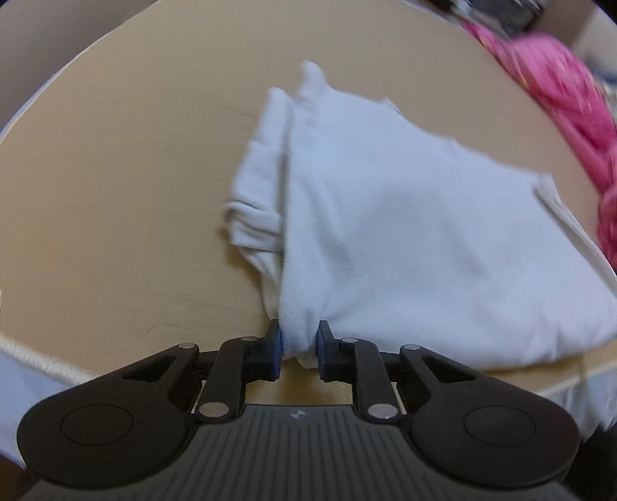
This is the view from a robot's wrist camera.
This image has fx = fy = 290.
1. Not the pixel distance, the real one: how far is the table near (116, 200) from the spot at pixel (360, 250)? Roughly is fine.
0.19 m
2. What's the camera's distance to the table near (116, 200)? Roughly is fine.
0.20 m
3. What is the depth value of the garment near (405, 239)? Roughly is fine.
0.21 m
